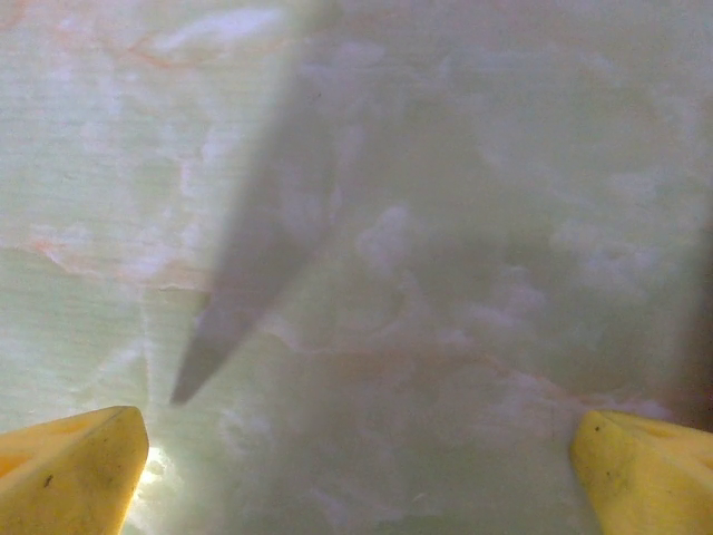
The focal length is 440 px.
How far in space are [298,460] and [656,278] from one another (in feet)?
0.288

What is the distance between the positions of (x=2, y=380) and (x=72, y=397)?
0.058 feet

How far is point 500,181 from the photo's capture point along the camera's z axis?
0.315ft

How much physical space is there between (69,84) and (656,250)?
139mm

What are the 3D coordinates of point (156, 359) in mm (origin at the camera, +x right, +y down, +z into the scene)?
(-46, 21, 99)

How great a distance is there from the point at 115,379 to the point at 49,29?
85mm

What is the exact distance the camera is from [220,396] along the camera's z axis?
9.8 cm

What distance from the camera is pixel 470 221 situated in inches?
3.78

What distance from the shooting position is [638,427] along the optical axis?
78 millimetres

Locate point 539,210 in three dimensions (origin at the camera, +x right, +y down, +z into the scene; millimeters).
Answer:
(40, -12, 95)

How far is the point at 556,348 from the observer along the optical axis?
9.4 cm

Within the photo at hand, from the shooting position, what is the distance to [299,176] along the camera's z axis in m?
0.099

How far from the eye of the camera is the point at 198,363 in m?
0.099

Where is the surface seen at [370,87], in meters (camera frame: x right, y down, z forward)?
(0.003, -0.040, 0.098)

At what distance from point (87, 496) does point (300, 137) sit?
80 mm

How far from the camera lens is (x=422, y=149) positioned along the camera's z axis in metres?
0.097

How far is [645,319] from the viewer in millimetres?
93
